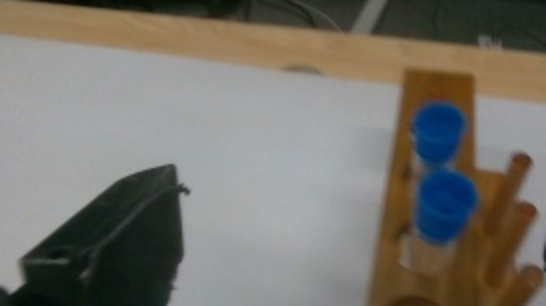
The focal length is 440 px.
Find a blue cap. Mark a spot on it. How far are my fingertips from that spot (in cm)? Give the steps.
Where the fingertips would meet: at (353, 190), depth ≈ 11.2 cm
Blue cap: at (449, 197), depth ≈ 12.1 cm
Ahead = object depth - fingertip depth = 12.1 - 11.2 = 0.9 cm
Right of the fingertips ≈ 2.7 cm
Down from the fingertips ≈ 0.2 cm
Total distance = √(ahead² + right² + down²) = √(0.9² + 2.7² + 0.2²) = 2.9 cm
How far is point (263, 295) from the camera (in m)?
0.238
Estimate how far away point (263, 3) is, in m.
1.752
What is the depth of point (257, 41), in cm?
44.6
